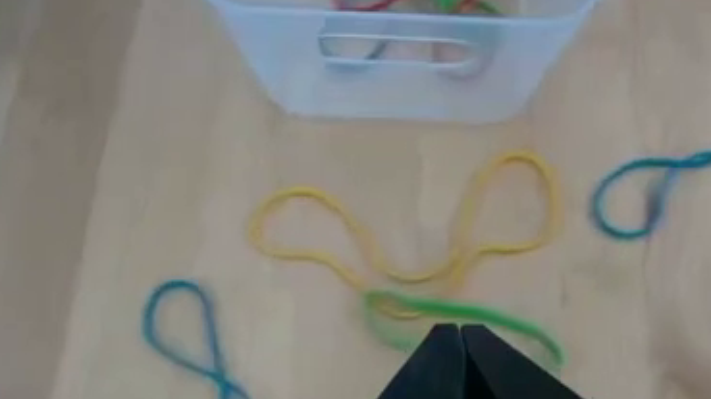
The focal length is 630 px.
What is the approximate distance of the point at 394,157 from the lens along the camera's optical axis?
27.8cm

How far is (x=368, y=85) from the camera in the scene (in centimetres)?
25.7

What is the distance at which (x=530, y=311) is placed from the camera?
25.0cm

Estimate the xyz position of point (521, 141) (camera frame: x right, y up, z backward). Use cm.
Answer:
(7.4, 2.5, -27.8)

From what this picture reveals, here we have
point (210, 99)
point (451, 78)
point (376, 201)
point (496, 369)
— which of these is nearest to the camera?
point (496, 369)

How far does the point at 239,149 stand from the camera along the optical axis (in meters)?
0.283

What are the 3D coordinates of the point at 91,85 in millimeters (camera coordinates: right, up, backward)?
(-123, 52, -299)

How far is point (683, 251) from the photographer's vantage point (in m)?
0.255

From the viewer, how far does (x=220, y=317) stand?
0.838ft

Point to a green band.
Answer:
(463, 313)

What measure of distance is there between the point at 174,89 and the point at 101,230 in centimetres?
7.3

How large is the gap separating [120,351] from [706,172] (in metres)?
0.260

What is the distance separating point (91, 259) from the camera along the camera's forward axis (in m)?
0.267

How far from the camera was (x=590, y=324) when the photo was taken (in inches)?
9.70

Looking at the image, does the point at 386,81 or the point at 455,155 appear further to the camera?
the point at 455,155

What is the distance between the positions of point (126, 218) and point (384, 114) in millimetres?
121

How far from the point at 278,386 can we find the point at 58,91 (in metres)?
0.173

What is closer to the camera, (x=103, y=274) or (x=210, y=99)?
(x=103, y=274)
